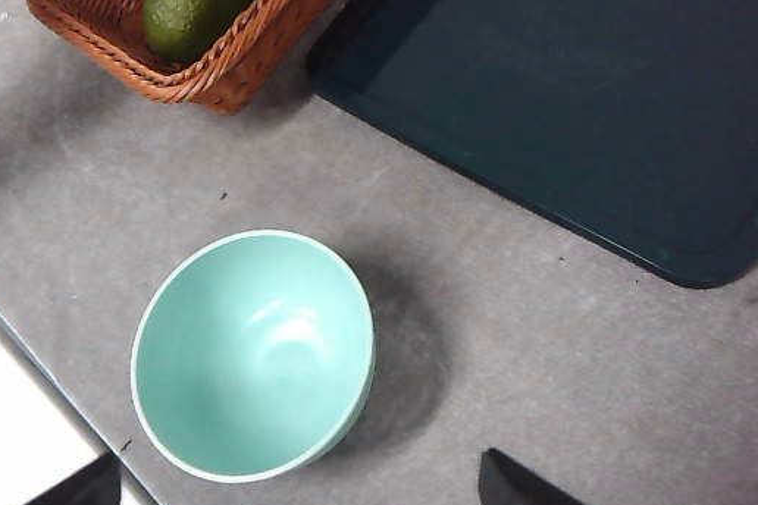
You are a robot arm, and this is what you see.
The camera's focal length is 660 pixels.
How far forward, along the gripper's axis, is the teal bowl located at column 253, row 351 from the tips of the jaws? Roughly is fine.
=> 23 cm or so.
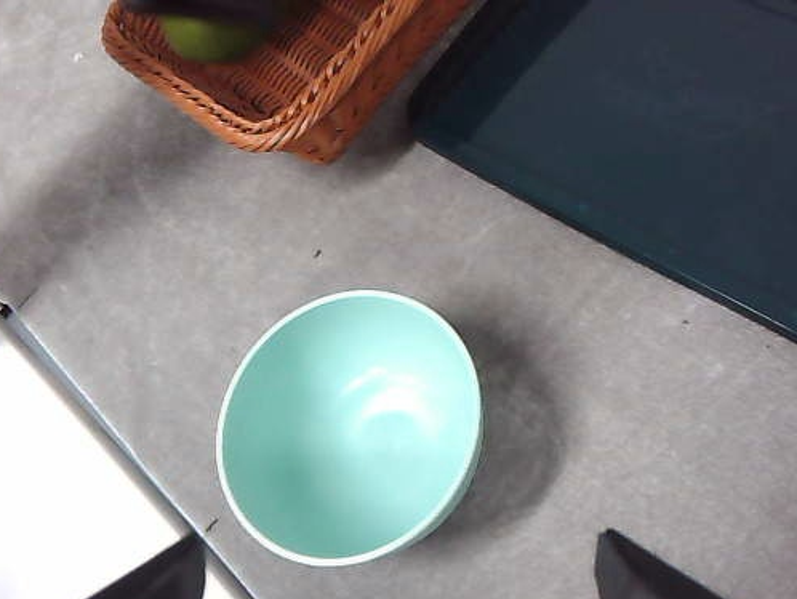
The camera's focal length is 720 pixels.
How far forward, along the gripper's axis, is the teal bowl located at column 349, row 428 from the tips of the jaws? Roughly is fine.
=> 22 cm or so.
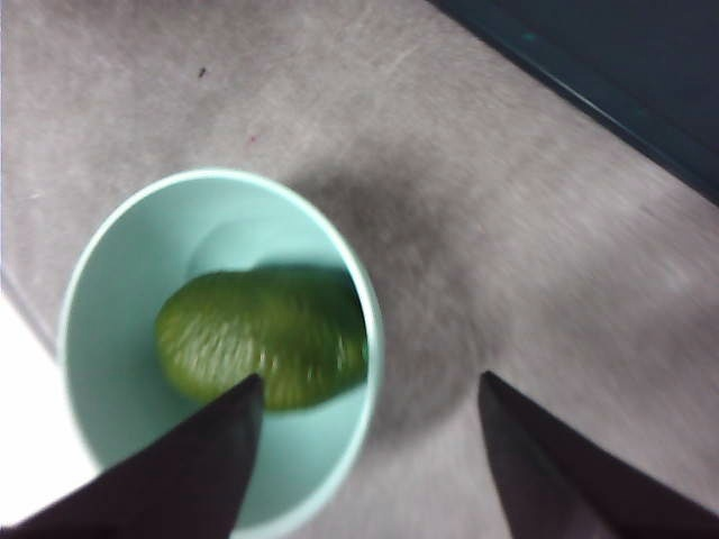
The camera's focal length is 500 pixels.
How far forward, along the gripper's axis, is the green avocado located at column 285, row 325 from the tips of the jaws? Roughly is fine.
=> 5 cm or so.
